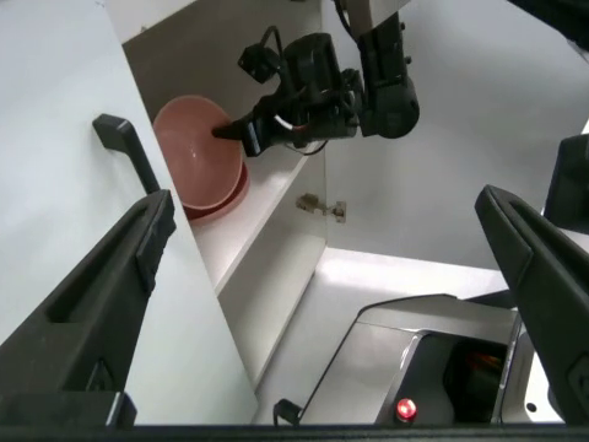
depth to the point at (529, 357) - 13 in
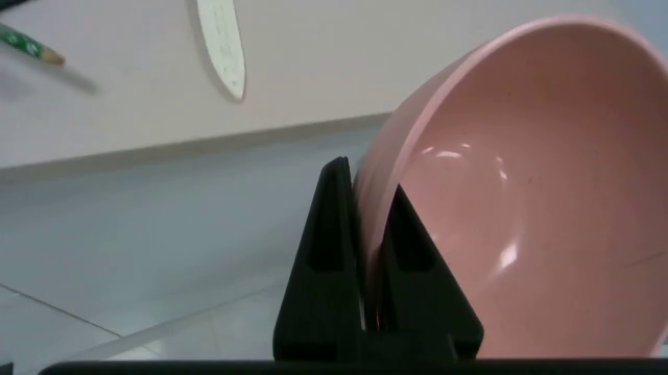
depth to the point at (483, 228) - 6 in
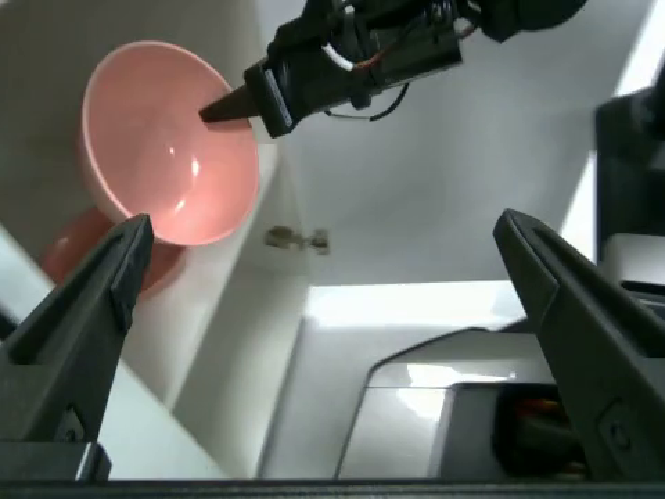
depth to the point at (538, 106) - 21 in
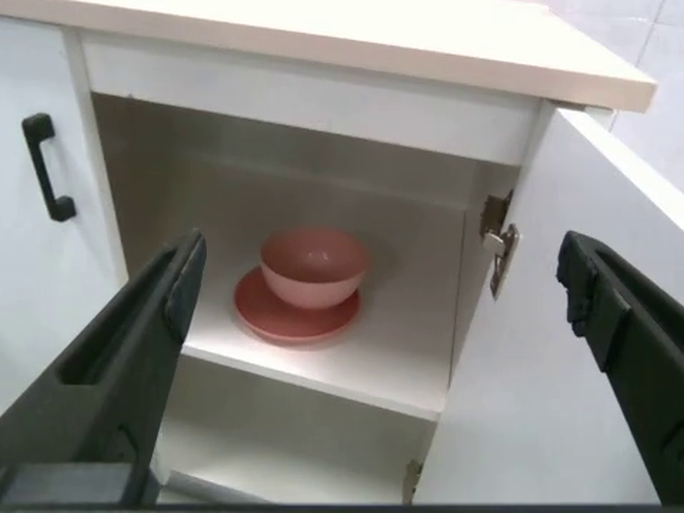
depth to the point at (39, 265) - 20 in
